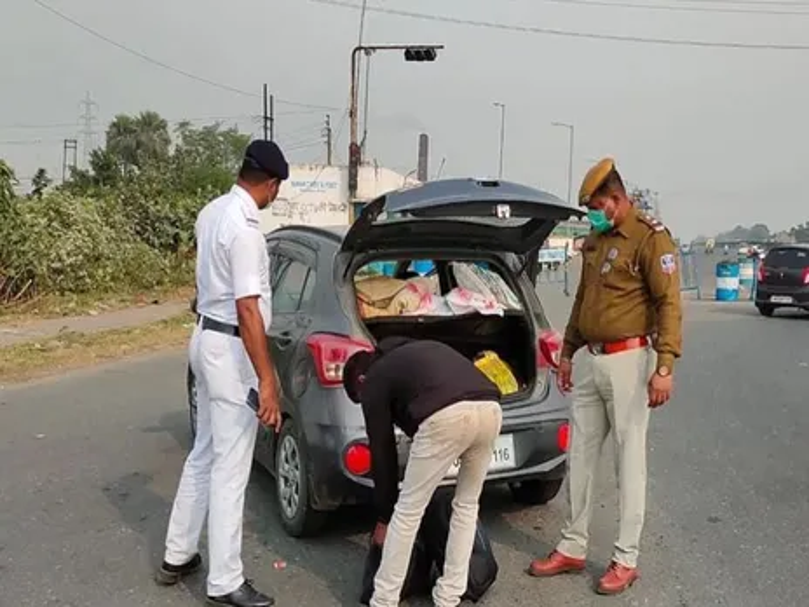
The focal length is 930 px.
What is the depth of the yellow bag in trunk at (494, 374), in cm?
532.8
